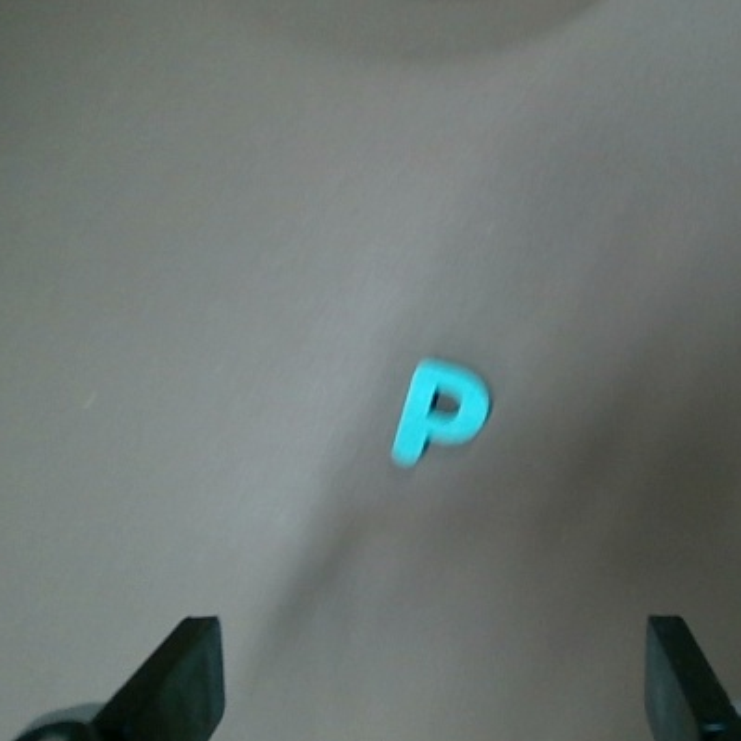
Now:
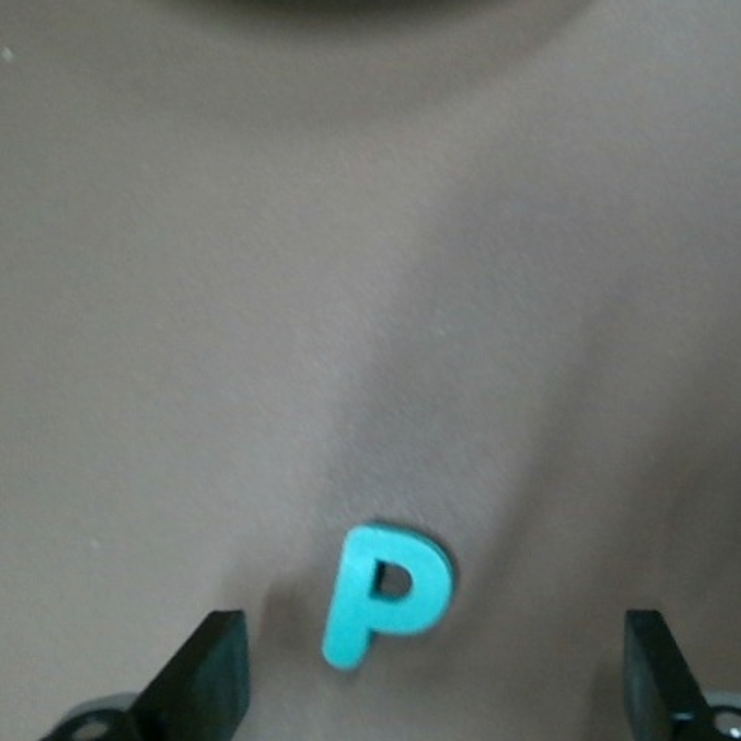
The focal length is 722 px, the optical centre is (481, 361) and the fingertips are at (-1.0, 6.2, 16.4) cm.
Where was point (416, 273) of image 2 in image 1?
[474, 181]
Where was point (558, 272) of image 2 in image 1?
[581, 187]
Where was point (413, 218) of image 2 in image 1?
[474, 138]
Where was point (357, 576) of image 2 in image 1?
[420, 399]
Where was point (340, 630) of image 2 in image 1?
[405, 437]
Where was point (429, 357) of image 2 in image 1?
[481, 243]
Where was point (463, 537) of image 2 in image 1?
[499, 375]
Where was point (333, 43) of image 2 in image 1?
out of view
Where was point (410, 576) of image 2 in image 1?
[458, 403]
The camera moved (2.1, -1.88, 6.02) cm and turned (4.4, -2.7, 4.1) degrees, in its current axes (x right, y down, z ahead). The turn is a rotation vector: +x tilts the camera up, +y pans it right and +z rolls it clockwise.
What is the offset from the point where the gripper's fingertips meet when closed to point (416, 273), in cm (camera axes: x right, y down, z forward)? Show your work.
Same point in image 1: (474, 181)
Lens distortion: small
Corrected for the turn = (474, 181) rotated by (-4.4, 2.7, -4.1) degrees = (497, 239)
Shift in x = 497 - 416 = 81 px
Pixels from centre = 497 - 481 = 16 px
Depth = (focal length · move right - pixels from centre · move ahead) / shift = (722 · 2.1 - 16 · 6.02) / 81 = (1516.2 - 96.32) / 81 = 1419.88 / 81 = 17.5 cm
Right of the camera = (x - centre x) · depth / focal length = (416 - 481) · 17.5 / 722 = -1.6 cm
Down from the camera = (y - centre y) · depth / focal length = (273 - 361) · 17.5 / 722 = -2.1 cm
From the fingertips = (right, down, depth) - fingertips = (-1.6, -2.1, 17.5) - (-1.0, 6.2, 16.4) = (-0.6, -8.3, 1.1) cm
Between the fingers? no
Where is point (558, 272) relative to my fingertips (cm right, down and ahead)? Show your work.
Same point in image 1: (581, 187)
Lens distortion: small
Corrected for the turn = (581, 187) rotated by (-4.4, 2.7, -4.1) degrees = (603, 236)
Shift in x = 603 - 558 = 45 px
Pixels from centre = 603 - 481 = 122 px
Depth = (focal length · move right - pixels from centre · move ahead) / shift = (722 · 2.1 - 122 · 6.02) / 45 = (1516.2 - 734.44) / 45 = 781.76 / 45 = 17.4 cm
Right of the camera = (x - centre x) · depth / focal length = (558 - 481) · 17.4 / 722 = 1.9 cm
Down from the camera = (y - centre y) · depth / focal length = (272 - 361) · 17.4 / 722 = -2.1 cm
From the fingertips = (right, down, depth) - fingertips = (1.9, -2.1, 17.4) - (-1.0, 6.2, 16.4) = (2.9, -8.3, 1.0) cm
Between the fingers? no
